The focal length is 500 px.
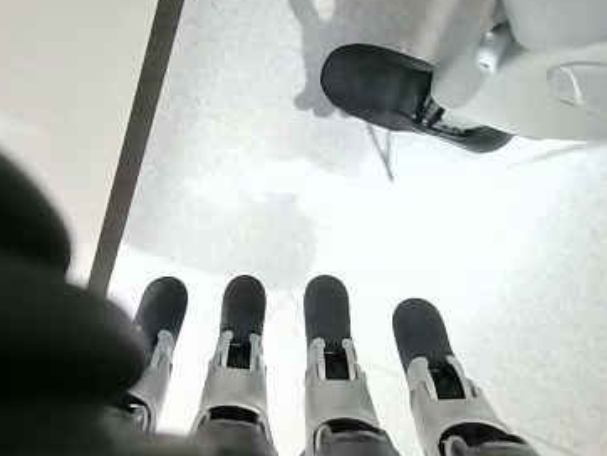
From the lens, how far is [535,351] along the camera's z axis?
19.04 inches

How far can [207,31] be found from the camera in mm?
457

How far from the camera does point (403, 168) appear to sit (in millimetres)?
465

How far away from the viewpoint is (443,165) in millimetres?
463

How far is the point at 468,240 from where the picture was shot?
470mm

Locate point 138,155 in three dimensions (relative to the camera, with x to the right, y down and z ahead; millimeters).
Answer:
(-158, -69, 466)

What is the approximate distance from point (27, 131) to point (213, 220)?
196mm

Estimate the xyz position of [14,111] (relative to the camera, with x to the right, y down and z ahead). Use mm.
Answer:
(-184, -75, 304)

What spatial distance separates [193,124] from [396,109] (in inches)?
7.13

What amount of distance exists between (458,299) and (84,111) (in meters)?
0.362

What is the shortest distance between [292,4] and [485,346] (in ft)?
1.158

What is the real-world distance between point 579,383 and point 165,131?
457mm

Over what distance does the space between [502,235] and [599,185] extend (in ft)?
0.286

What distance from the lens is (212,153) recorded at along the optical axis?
472mm

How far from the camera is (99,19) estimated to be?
0.358 m

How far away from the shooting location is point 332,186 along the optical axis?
47.1cm

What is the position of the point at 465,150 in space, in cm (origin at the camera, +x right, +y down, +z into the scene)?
(13.7, -6.5, 46.2)

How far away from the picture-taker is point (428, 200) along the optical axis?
467 mm
